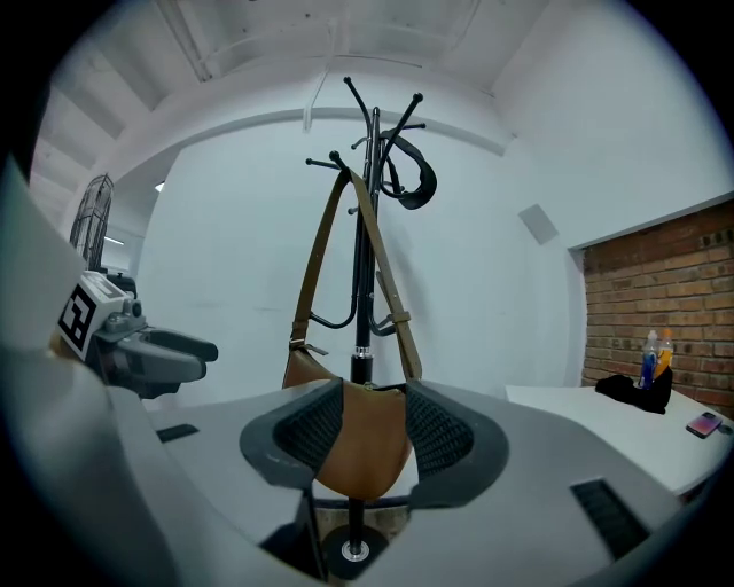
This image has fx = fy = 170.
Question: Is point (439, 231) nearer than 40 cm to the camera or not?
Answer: nope

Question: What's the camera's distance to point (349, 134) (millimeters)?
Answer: 719 mm

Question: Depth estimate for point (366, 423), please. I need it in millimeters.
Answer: 221 mm

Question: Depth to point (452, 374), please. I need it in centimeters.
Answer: 65.4 cm

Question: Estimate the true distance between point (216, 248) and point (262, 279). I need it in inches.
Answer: 11.7 in

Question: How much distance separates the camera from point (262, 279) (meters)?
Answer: 0.623 m

